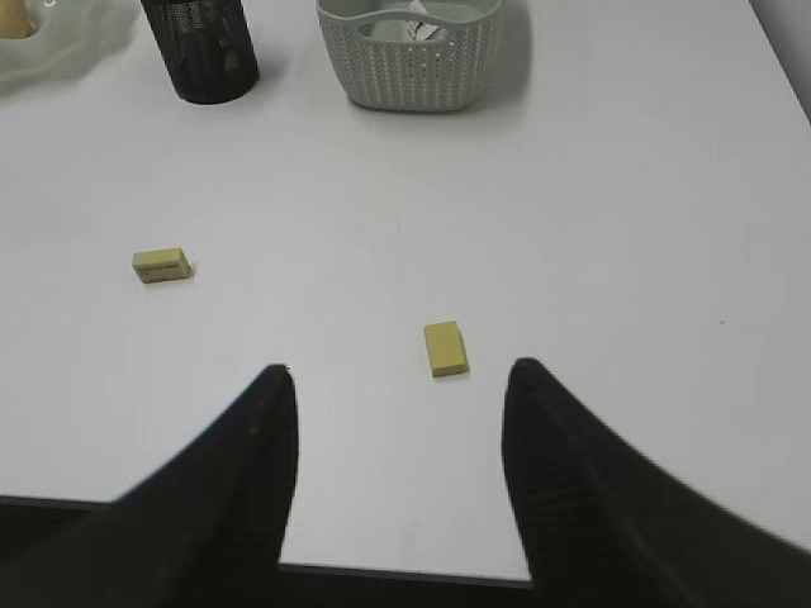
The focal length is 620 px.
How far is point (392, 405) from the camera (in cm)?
36.3
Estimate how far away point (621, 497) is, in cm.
7.5
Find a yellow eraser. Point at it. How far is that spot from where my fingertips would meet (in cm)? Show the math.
Where the fingertips would meet: pixel (402, 411), depth ≈ 12.1 cm
Yellow eraser: pixel (444, 336), depth ≈ 37.7 cm
Forward = object depth − fingertip depth = 37.7 − 12.1 = 25.6 cm
Right of the fingertips ≈ 2.3 cm
Down from the fingertips ≈ 0.8 cm
Distance = √(forward² + right² + down²) = √(25.6² + 2.3² + 0.8²) = 25.7 cm
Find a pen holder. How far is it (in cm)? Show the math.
Location: (200, 34)
Opposite edges: (163, 56), (249, 33)
Apparent size = √((249 − 163)² + (56 − 33)²) = 89 px
True size ≈ 7.4 cm
Depth = focal length × true size / apparent size = 620 × 7.4 / 89 = 51.6 cm
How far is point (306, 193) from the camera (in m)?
0.476
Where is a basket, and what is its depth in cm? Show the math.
Location: (437, 75)
Opposite edges: (330, 55), (494, 55)
Apparent size = 494 − 330 = 164 px
True size ≈ 13.1 cm
Depth = focal length × true size / apparent size = 620 × 13.1 / 164 = 49.5 cm
